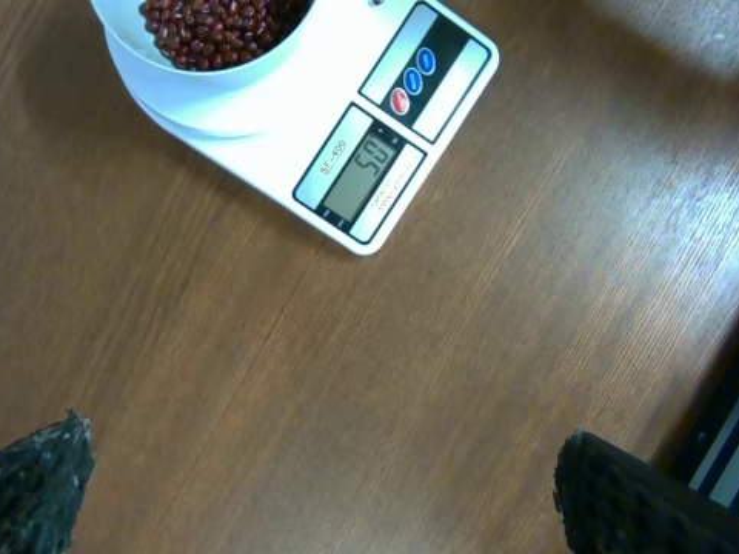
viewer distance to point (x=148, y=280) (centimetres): 31.2
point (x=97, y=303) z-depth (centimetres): 31.0
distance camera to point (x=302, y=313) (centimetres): 31.6
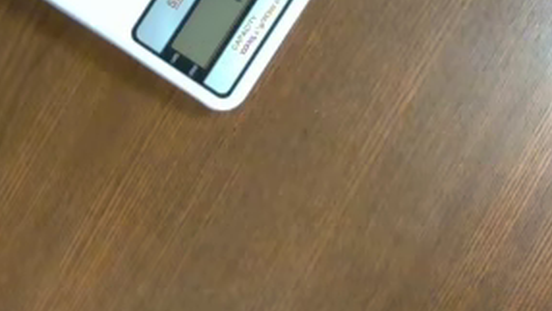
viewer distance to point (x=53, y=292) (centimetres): 30.5
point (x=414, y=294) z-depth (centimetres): 32.7
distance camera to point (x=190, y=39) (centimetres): 29.3
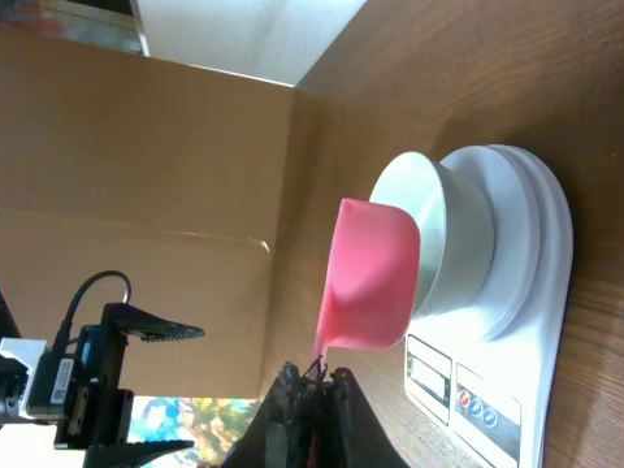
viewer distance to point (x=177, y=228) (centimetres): 103.7
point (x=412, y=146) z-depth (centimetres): 46.3
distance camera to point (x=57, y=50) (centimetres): 96.4
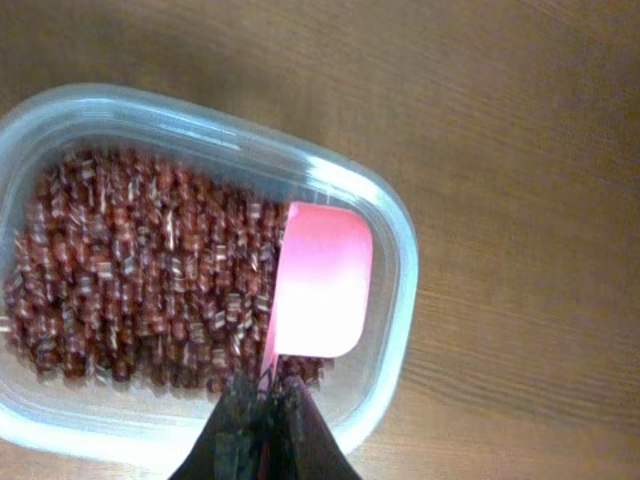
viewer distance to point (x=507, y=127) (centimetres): 30.0
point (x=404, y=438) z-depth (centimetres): 26.7
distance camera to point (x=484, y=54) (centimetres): 29.2
